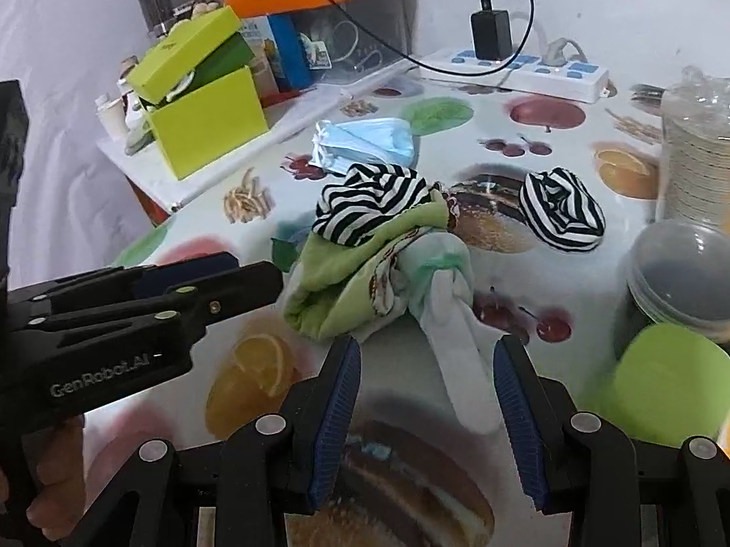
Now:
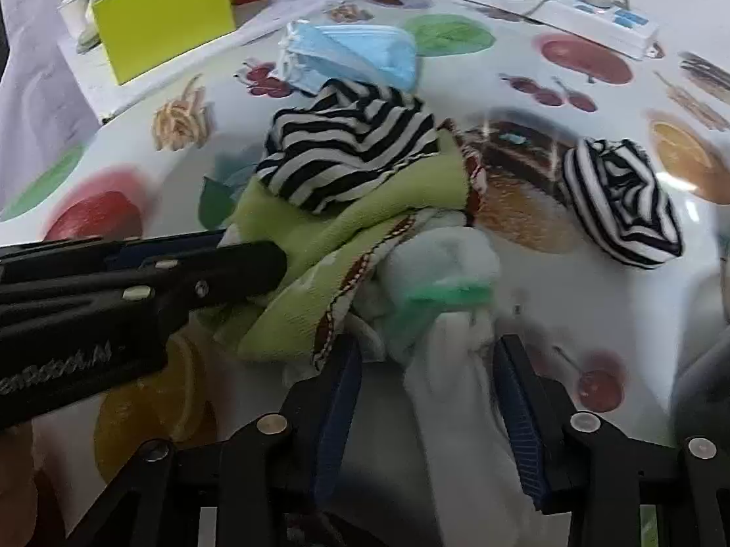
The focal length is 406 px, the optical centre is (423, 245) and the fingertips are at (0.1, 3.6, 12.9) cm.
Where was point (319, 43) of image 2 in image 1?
[342, 137]
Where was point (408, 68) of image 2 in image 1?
[408, 147]
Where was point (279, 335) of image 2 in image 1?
[346, 317]
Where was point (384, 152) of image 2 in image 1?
[395, 205]
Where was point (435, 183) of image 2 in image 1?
[427, 213]
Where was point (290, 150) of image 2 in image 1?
[335, 209]
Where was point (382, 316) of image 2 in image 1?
[403, 289]
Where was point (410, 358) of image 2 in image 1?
[421, 311]
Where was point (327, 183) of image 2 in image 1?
[361, 225]
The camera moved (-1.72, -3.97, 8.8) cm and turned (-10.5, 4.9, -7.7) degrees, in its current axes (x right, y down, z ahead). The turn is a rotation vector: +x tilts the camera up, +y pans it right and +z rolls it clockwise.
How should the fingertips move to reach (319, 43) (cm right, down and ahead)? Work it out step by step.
Same point in image 1: (342, 137)
Lens distortion: too large to triangulate
Depth by eye ≈ 21.4 cm
Right of the camera ≈ -6.1 cm
Down from the camera ≈ -12.0 cm
Offset = (right, down, depth) − fingertips = (-6.1, -12.0, 21.4) − (0.1, 3.6, 12.9) = (-6.2, -15.6, 8.5) cm
Would closing now pinch that exact spot? no
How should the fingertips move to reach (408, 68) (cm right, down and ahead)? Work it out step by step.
Same point in image 1: (408, 147)
Lens distortion: too large to triangulate
Depth by eye ≈ 25.0 cm
Right of the camera ≈ -1.0 cm
Down from the camera ≈ -11.6 cm
Offset = (right, down, depth) − fingertips = (-1.0, -11.6, 25.0) − (0.1, 3.6, 12.9) = (-1.1, -15.2, 12.1) cm
Would closing now pinch that exact spot? no
